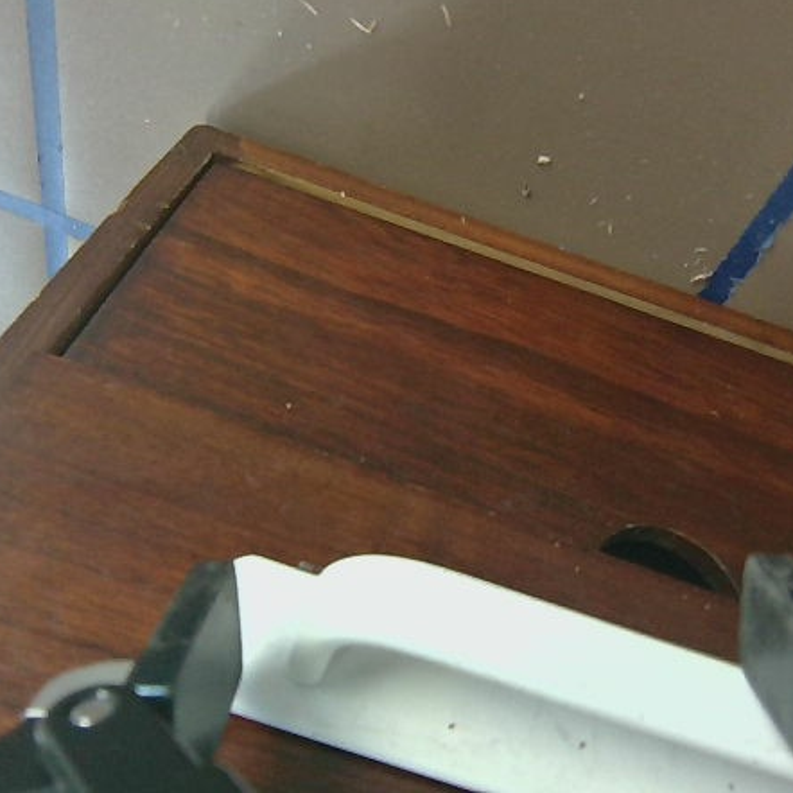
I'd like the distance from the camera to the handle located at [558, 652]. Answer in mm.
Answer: 170
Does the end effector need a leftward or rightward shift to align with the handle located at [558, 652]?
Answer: right
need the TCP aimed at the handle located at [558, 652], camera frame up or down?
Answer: down
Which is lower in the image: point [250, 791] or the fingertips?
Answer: point [250, 791]
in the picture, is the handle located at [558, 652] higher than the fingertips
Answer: no
